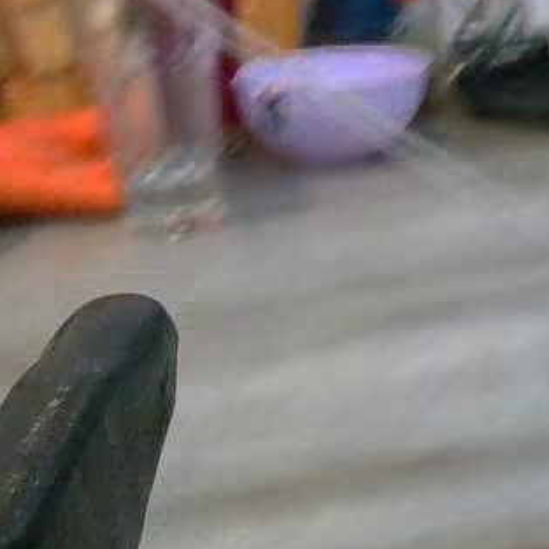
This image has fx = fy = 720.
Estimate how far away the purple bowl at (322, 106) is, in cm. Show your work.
Real span ≈ 13.3 cm
Opposite edges: (239, 106), (420, 106)
Span in pixels = 420 − 239 = 181 px
Depth = focal length × real span ÷ span in pixels = 720 × 13.3 ÷ 181 = 52.9 cm
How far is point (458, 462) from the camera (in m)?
0.241
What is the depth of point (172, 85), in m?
0.403
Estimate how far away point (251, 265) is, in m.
0.388
